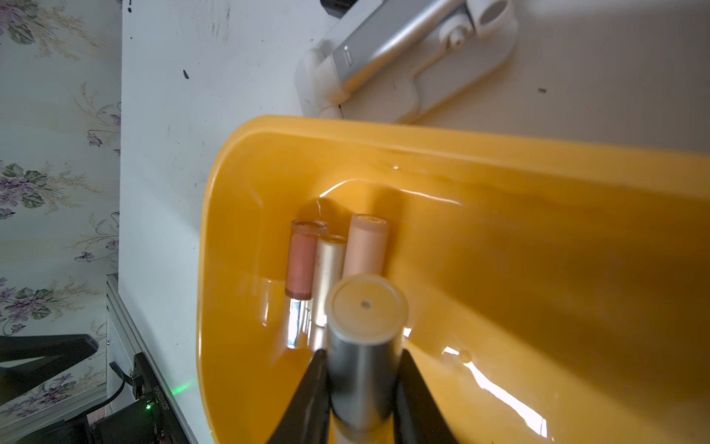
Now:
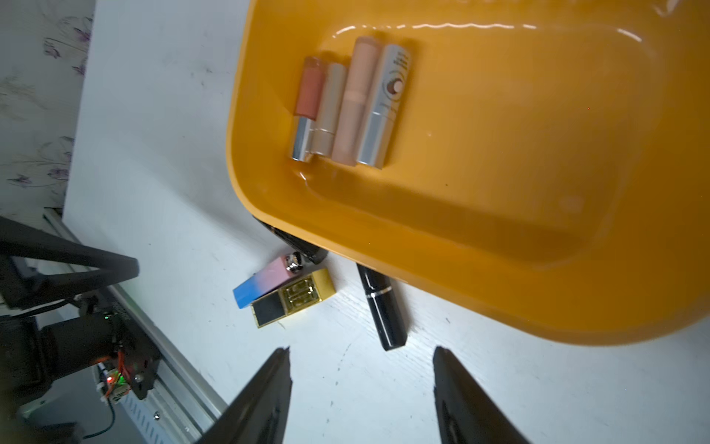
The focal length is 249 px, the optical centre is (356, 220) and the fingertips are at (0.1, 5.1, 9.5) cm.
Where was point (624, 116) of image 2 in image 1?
out of view
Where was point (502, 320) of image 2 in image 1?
out of view
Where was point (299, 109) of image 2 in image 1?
[291, 285]
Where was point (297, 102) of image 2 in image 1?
[287, 276]
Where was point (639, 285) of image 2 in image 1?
out of view
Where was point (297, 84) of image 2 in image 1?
[286, 253]
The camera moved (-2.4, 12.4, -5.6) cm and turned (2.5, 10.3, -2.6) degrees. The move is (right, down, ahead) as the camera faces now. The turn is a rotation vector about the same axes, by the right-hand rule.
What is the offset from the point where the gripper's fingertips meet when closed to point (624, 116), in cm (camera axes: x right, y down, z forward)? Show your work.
Same point in image 1: out of view, so can't triangulate
Depth by eye ≈ 13.3 cm
Right of the camera ≈ 14.3 cm
Down from the camera ≈ -5.2 cm
Offset = (right, down, depth) − fingertips = (14.3, -5.2, 13.3) − (0.1, 5.1, 9.5) = (14.2, -10.3, 3.8) cm
Between the fingers? no
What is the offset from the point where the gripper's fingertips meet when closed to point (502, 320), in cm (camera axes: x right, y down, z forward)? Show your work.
Same point in image 1: out of view, so can't triangulate
Depth by eye ≈ 10.5 cm
Right of the camera ≈ 6.1 cm
Down from the camera ≈ 3.9 cm
Offset = (right, down, depth) − fingertips = (6.1, 3.9, 10.5) − (0.1, 5.1, 9.5) = (6.0, -1.2, 1.0) cm
Between the fingers? no
